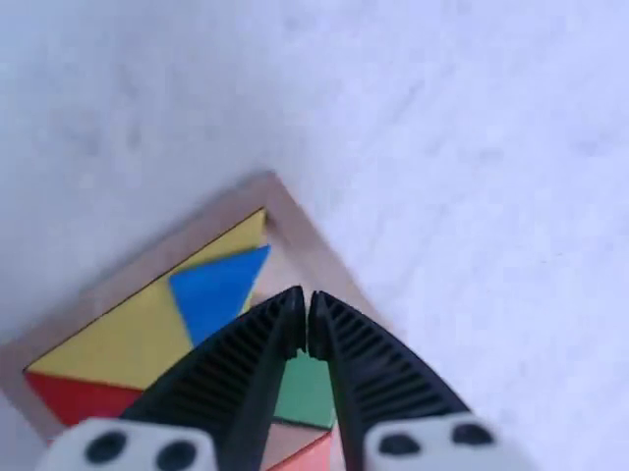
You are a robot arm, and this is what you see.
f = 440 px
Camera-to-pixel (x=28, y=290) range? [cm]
Around 14.9 centimeters.
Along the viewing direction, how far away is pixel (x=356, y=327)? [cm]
Around 10.9 centimeters.
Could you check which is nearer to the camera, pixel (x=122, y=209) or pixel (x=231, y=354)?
Pixel (x=231, y=354).
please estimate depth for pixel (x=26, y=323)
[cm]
Around 15.0 centimeters.
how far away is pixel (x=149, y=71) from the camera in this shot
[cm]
Around 14.3 centimeters.
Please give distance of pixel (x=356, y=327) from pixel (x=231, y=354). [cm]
Around 3.1 centimeters.
